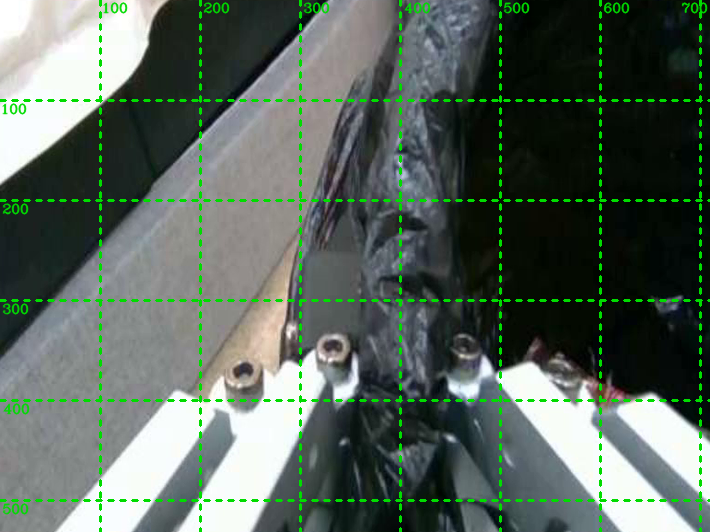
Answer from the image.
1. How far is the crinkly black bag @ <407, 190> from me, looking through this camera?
11 cm
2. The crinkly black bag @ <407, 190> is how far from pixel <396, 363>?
3 cm
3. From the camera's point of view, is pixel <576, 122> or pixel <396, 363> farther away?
pixel <576, 122>
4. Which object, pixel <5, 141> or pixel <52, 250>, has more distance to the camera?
pixel <52, 250>
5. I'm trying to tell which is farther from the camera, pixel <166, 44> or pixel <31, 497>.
pixel <166, 44>
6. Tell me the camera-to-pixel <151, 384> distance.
48 cm
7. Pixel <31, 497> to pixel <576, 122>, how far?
46 cm
